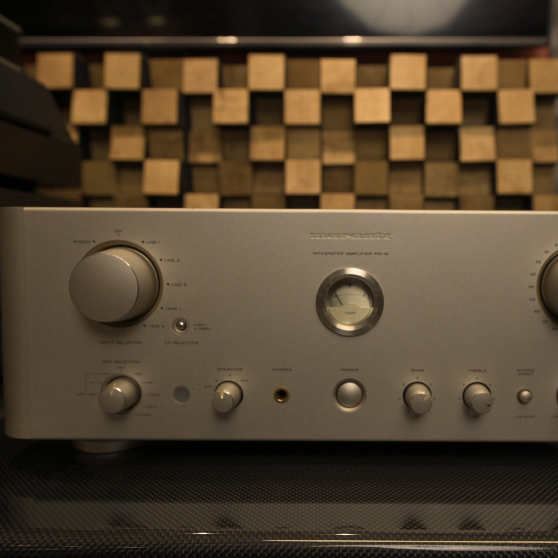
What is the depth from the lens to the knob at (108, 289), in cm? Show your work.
Edges: (68, 284), (158, 284)
Real size parallel to the image plane ≈ 5.4 cm
Size in pixels = 158 − 68 = 90 px
Focal length ≈ 560 px
Depth = focal length × real size / size in pixels = 560 × 5.4 / 90 = 33.6 cm
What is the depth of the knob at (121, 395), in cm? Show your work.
Edges: (98, 395), (140, 394)
Real size parallel to the image plane ≈ 2.6 cm
Size in pixels = √((140 − 98)² + (395 − 394)²) = 42 px
Depth = focal length × real size / size in pixels = 560 × 2.6 / 42 = 34.7 cm
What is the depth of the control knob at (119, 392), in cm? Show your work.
Edges: (98, 395), (140, 395)
Real size parallel to the image plane ≈ 2.6 cm
Size in pixels = 140 − 98 = 42 px
Depth = focal length × real size / size in pixels = 560 × 2.6 / 42 = 34.7 cm
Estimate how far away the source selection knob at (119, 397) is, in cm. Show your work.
Edges: (98, 396), (140, 395)
Real size parallel to the image plane ≈ 2.6 cm
Size in pixels = √((140 − 98)² + (396 − 395)²) = 42 px
Depth = focal length × real size / size in pixels = 560 × 2.6 / 42 = 34.7 cm
